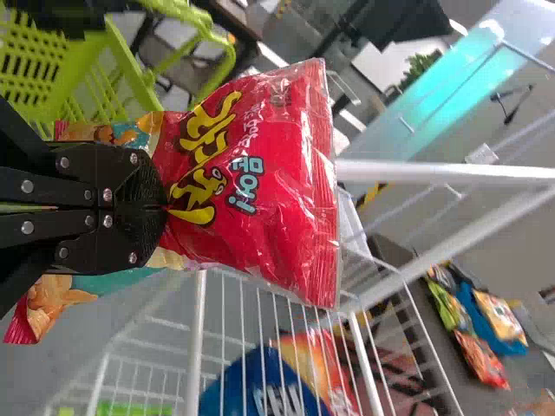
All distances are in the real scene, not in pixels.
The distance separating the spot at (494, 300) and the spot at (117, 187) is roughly 1529mm.
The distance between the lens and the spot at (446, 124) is 1850mm.
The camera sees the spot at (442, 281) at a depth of 1311mm.
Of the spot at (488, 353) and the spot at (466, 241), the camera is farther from the spot at (488, 353).
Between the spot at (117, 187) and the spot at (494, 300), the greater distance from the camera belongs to the spot at (494, 300).
